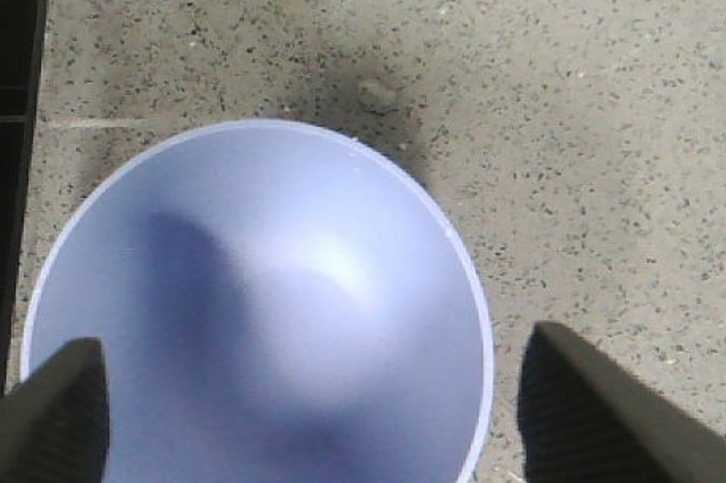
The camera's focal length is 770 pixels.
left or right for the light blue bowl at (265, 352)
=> left
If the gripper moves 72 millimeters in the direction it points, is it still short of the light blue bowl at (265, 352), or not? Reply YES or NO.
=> YES.
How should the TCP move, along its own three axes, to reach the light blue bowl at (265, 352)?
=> 19 millimeters left, 100 millimeters down and 161 millimeters forward.
